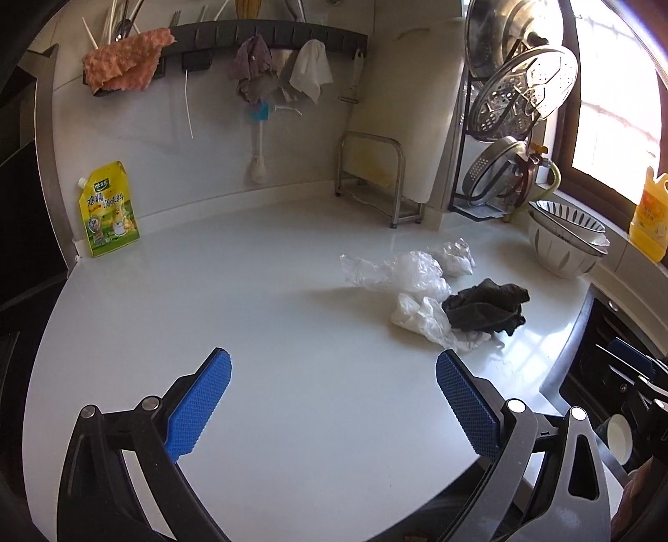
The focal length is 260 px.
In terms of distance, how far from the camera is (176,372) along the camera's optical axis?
0.202 metres

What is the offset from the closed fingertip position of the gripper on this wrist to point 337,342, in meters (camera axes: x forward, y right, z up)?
(0.121, 0.003, -0.028)

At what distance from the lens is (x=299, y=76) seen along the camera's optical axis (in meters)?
0.361

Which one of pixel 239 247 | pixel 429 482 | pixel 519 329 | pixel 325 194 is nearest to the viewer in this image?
pixel 429 482

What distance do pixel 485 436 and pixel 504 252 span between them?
0.489 m

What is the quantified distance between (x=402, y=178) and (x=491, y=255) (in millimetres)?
223

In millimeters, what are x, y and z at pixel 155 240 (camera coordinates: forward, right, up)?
(412, -352, 76)

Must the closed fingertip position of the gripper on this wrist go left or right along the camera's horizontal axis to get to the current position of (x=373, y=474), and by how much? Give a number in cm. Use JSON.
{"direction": "right", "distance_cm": 2.8}

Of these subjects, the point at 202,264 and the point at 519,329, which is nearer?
the point at 519,329

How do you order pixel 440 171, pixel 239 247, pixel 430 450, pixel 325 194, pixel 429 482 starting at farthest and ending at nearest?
pixel 325 194 > pixel 440 171 > pixel 239 247 > pixel 430 450 > pixel 429 482

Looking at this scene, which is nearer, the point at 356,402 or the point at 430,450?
the point at 430,450

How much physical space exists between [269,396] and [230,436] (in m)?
0.050

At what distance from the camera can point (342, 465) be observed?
5.97 inches

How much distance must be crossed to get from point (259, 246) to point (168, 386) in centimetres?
26.5

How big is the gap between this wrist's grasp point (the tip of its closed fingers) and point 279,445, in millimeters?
105

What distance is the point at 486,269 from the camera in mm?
380

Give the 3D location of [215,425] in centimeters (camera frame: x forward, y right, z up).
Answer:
(16.7, -9.7, -11.9)

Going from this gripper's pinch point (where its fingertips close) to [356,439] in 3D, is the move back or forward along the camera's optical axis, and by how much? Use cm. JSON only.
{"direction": "forward", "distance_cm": 3.9}

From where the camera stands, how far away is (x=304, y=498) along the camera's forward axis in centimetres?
12.8

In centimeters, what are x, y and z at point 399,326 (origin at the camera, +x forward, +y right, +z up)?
(27.1, 7.1, -5.2)

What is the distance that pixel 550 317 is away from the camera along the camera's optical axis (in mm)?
284

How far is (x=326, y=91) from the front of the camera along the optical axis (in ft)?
1.469

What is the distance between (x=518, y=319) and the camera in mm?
237

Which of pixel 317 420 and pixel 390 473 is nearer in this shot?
pixel 390 473

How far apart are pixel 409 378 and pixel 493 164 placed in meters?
0.387

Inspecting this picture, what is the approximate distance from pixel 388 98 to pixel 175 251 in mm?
497

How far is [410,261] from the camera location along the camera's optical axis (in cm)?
25.3
